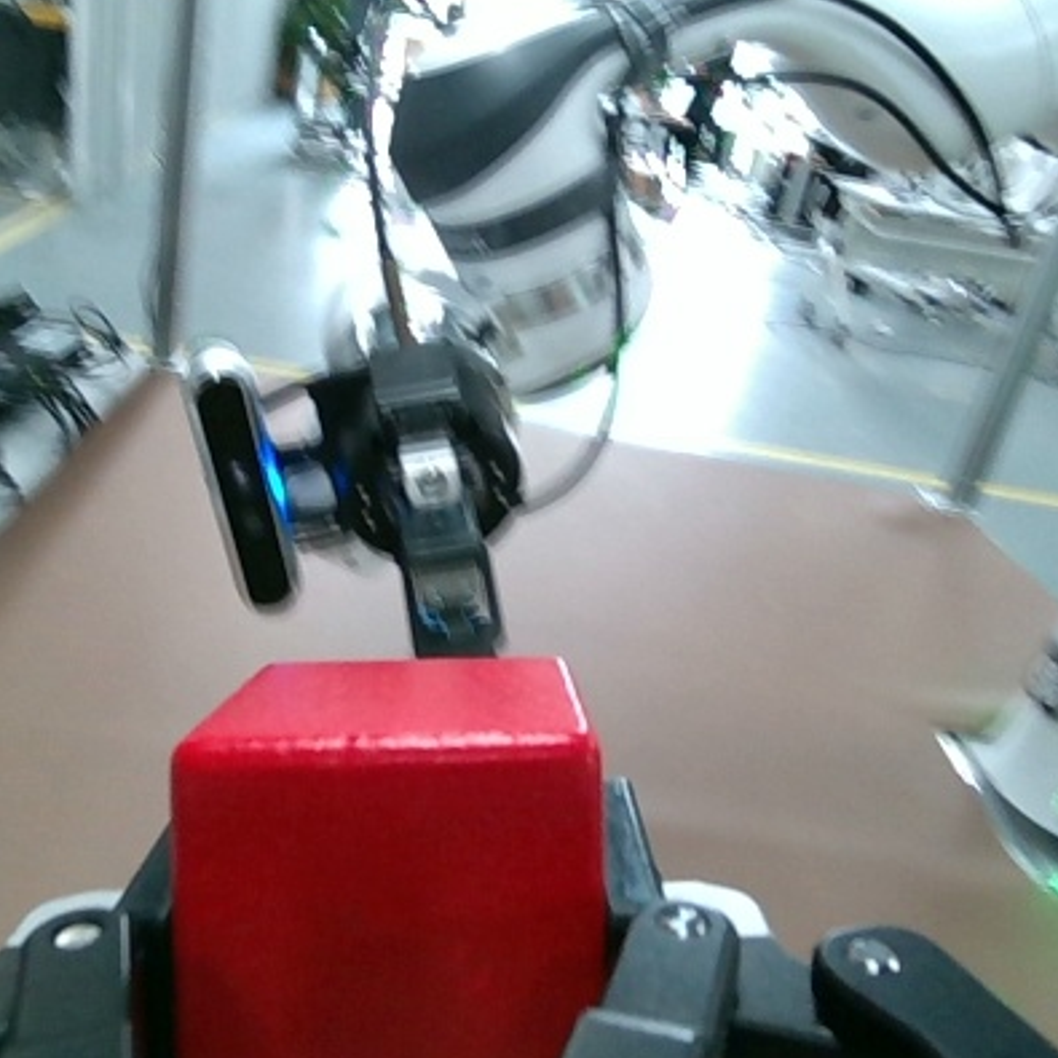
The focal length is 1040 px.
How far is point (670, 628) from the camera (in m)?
1.097
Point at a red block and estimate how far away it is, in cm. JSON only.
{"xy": [389, 826], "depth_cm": 11.7}
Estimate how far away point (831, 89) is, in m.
0.553
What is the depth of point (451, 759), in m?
0.118
